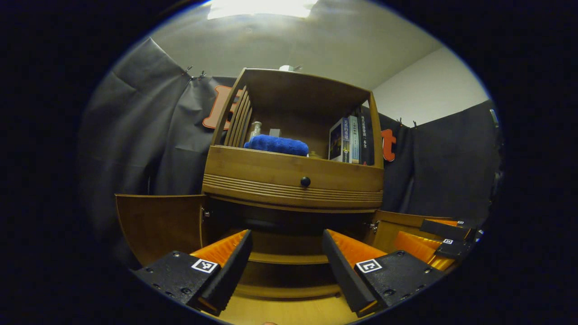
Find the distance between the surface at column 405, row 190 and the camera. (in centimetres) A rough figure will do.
Estimated at 77 centimetres.

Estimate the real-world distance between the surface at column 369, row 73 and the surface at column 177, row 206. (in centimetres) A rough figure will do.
roughly 192 centimetres

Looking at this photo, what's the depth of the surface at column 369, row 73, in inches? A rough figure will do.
Maybe 44 inches.

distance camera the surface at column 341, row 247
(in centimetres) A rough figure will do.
10 centimetres or so.

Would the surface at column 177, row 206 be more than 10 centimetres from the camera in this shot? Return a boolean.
true

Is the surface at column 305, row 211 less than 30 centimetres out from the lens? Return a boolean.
false

